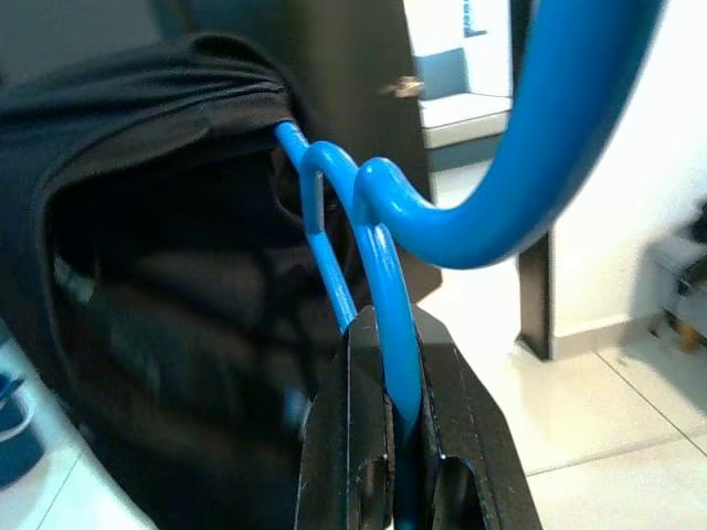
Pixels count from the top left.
<question>how much further back is the surface at (231, 78) compared to the surface at (475, 222)
Measure in centimeters. Roughly is fine.</question>
<answer>Approx. 9 centimetres</answer>
<question>i need the depth for the surface at (407, 455)
Measure in centimeters. Roughly is fine.</question>
<answer>Approx. 7 centimetres</answer>
<question>Along the viewing direction, how far away is the surface at (403, 191) in centimeters? Roughly is fine.</question>
<answer>Approx. 7 centimetres</answer>
<question>Along the viewing direction, how far away is the surface at (460, 358) in centimeters? Roughly is fine.</question>
<answer>Approx. 8 centimetres</answer>
<question>Range to the surface at (476, 511) in centimeters? Roughly is fine.</question>
<answer>Approx. 6 centimetres</answer>
<question>how far away is the surface at (456, 501) from the camera in this shot
Measure in centimeters. Roughly is fine.</question>
<answer>Approx. 6 centimetres</answer>
